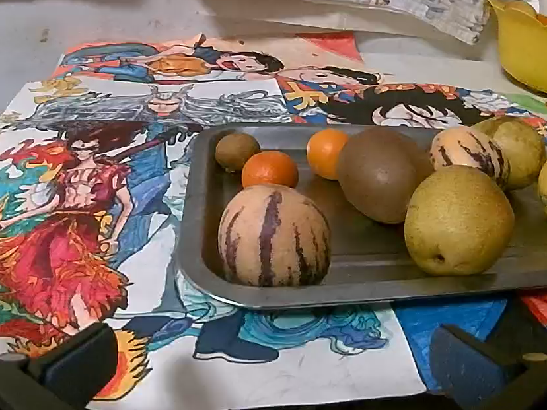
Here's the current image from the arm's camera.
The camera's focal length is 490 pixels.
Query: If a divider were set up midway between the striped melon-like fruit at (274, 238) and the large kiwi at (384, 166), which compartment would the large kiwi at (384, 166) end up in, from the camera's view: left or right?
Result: Right.
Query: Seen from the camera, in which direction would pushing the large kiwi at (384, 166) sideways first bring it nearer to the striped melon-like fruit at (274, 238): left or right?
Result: Left.
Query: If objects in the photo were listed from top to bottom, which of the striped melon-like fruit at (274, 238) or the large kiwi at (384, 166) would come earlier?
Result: The large kiwi.
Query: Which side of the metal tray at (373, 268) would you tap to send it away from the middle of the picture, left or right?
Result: Left.
